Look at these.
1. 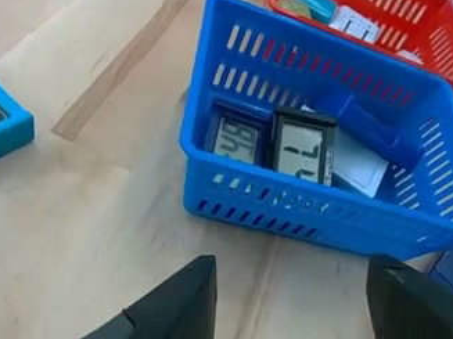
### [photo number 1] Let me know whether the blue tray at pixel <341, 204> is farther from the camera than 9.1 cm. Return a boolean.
true

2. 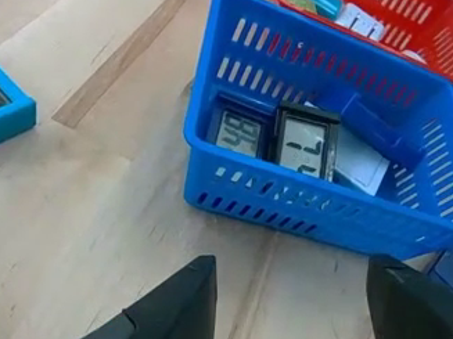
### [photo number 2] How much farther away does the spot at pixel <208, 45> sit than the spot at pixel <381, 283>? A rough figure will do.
approx. 11 cm

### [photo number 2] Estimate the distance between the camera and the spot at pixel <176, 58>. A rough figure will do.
approx. 28 cm

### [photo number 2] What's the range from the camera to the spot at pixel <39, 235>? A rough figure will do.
approx. 19 cm

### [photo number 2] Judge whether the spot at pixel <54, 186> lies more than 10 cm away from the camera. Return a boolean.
true

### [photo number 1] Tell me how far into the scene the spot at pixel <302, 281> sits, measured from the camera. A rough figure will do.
approx. 22 cm

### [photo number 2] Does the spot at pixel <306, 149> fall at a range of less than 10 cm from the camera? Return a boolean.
false

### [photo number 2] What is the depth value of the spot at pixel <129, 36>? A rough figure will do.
approx. 27 cm

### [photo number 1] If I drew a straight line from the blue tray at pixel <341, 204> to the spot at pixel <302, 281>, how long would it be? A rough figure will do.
approx. 5 cm

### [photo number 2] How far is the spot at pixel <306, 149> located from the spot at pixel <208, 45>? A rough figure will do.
approx. 7 cm

